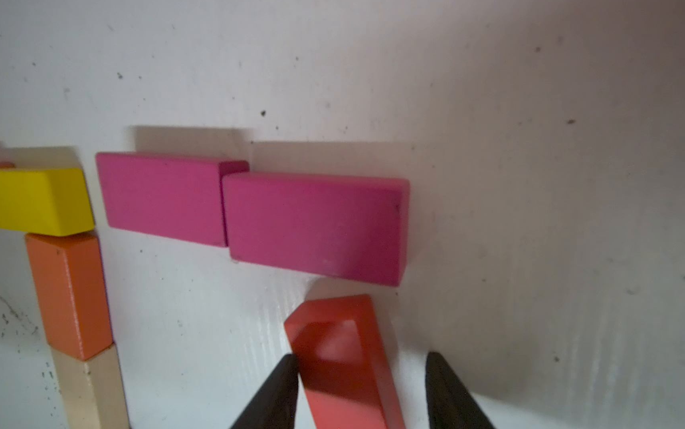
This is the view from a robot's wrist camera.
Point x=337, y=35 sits 0.083 metres from the camera.
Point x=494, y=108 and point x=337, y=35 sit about 0.051 metres from each other.
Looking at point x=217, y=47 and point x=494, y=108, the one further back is point x=217, y=47.
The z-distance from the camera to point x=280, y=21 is 0.088 metres.
